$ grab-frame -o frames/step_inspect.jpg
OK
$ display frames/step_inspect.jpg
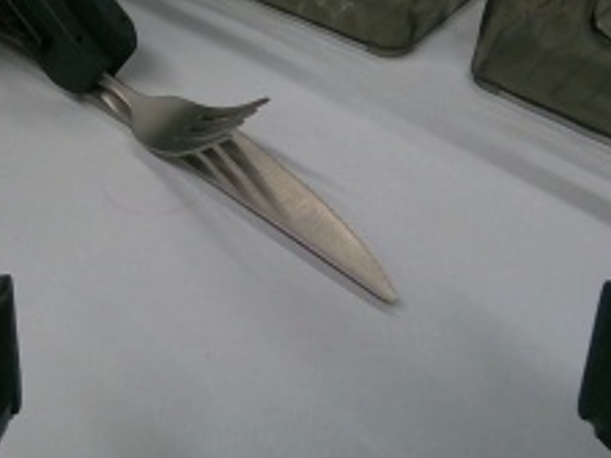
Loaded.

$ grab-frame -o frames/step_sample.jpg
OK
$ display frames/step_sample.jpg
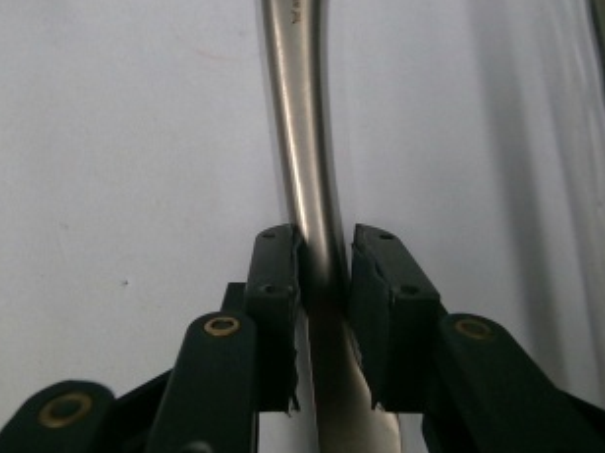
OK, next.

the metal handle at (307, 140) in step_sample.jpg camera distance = 9.2 centimeters
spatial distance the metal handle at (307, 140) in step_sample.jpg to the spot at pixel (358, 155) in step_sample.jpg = 2.6 centimeters
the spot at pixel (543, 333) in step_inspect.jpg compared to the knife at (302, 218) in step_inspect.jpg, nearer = the spot at pixel (543, 333) in step_inspect.jpg
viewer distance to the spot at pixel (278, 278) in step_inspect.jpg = 16.5 centimeters
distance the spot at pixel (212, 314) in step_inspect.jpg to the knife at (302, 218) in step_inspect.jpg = 4.1 centimeters
